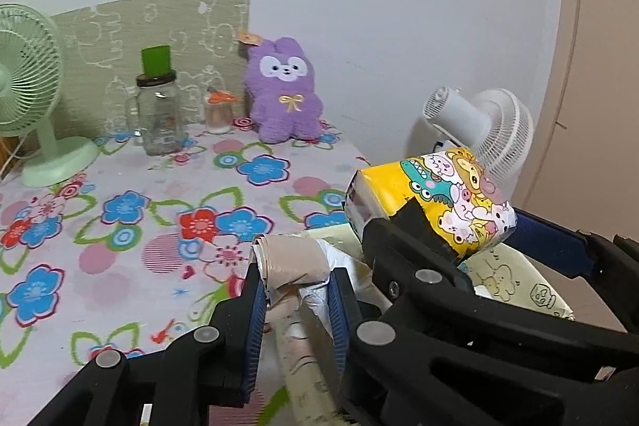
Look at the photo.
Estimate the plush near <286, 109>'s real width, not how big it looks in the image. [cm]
I'd say 12.0 cm.
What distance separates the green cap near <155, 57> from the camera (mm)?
Looks like 459 mm.
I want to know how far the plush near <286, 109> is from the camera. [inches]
Roughly 22.2 in from the viewpoint.
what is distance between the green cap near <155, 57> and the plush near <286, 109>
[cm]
I'd say 24.7 cm.
